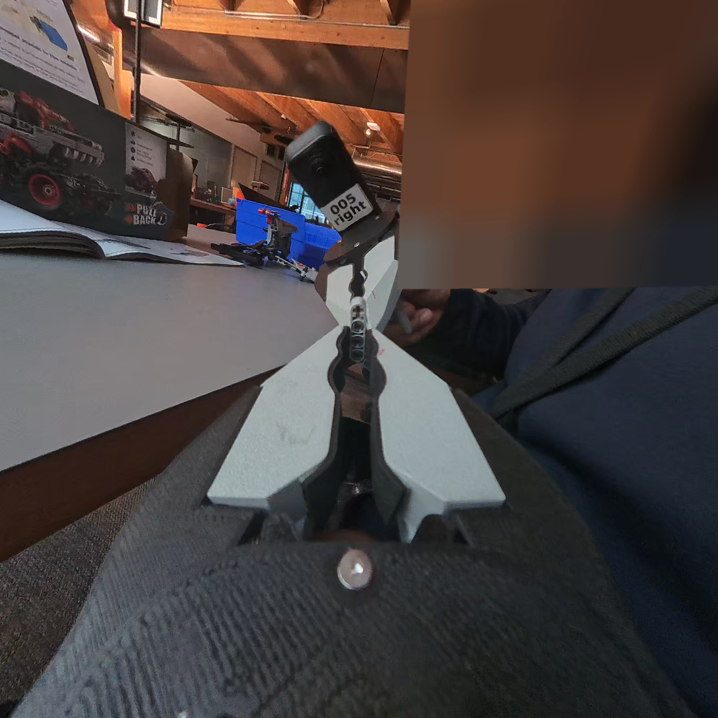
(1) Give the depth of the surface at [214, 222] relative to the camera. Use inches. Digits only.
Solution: 114.8
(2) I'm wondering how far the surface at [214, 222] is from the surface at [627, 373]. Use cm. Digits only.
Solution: 343.0
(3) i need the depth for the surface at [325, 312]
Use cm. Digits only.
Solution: 34.2
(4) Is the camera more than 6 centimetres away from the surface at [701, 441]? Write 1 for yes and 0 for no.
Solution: 1
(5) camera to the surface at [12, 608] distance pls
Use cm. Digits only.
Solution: 58.9
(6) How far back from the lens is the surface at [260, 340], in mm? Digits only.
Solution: 211
